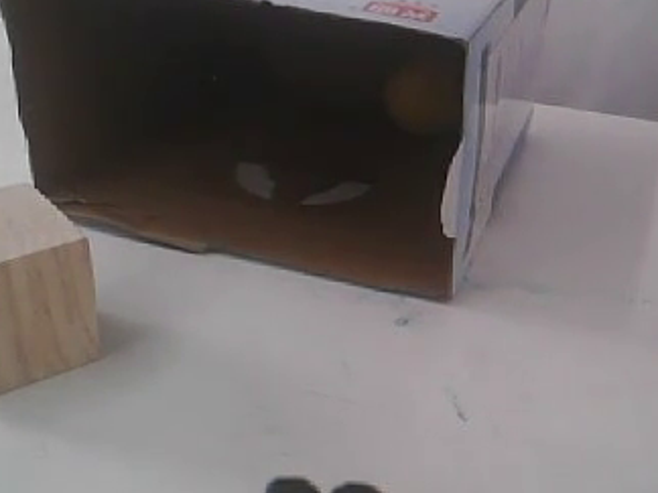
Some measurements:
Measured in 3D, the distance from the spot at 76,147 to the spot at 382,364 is 23 centimetres.
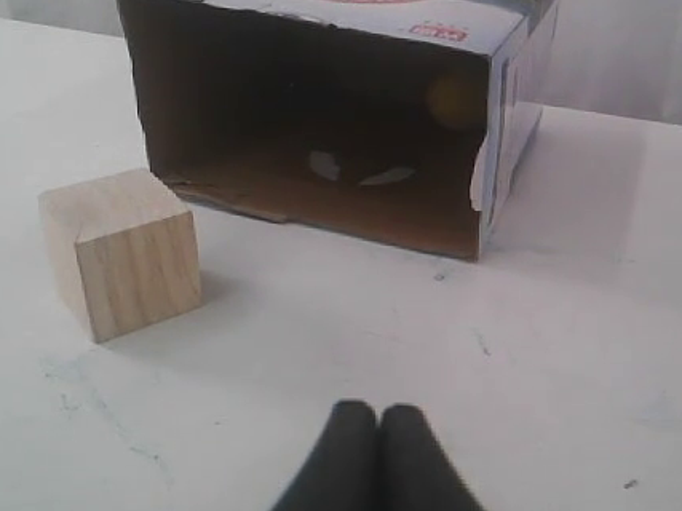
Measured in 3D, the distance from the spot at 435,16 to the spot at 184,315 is 22 centimetres.
